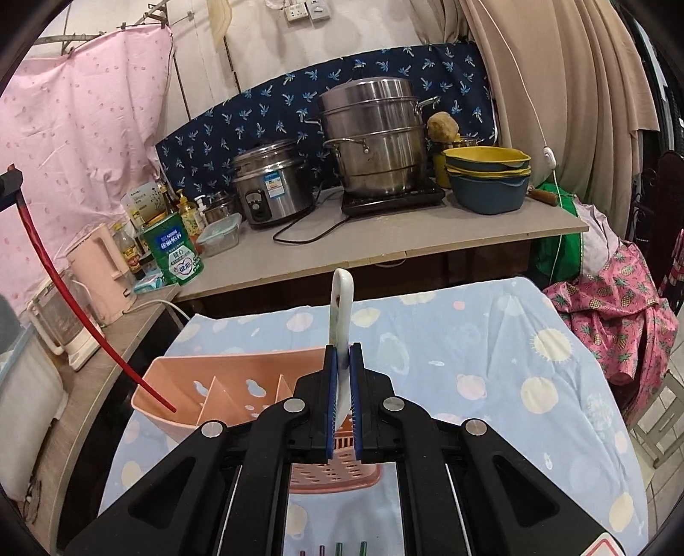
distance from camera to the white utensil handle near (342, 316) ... 0.108 m
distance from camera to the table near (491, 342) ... 0.306 m
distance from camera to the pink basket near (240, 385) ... 0.199 m
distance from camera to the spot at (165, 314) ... 0.587 m
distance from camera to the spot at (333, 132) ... 0.605 m
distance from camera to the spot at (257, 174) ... 0.711 m
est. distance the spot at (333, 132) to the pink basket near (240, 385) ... 0.634 m
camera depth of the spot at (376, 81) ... 0.489 m
